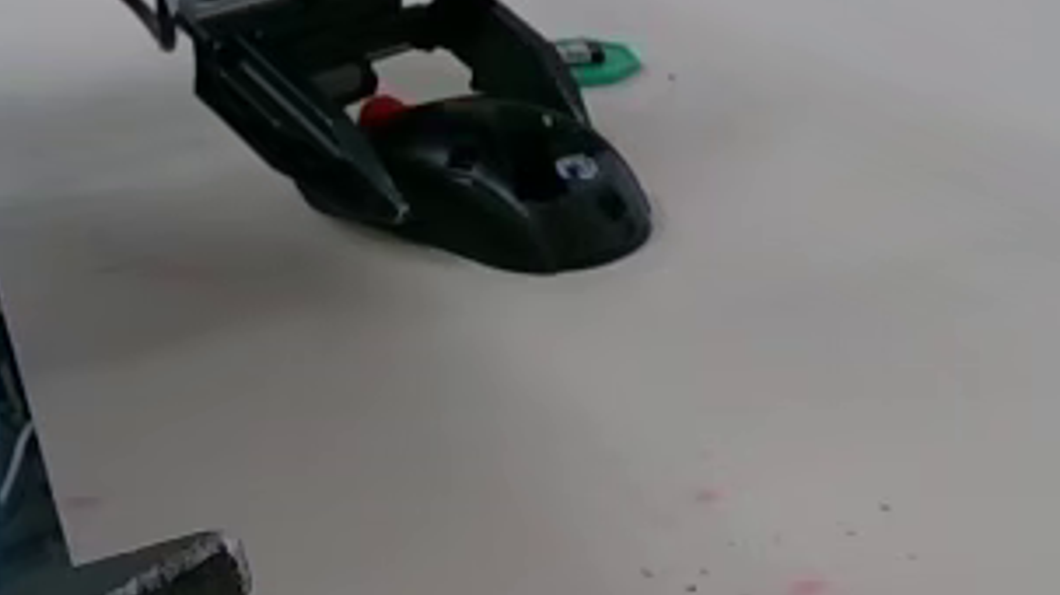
Query: In this image, is the mouse narrower than 0.04 m? (yes/no)
Result: no
Query: how far away is the mouse from the camera in this shot
Give it in metres. Just the number.
Result: 0.388
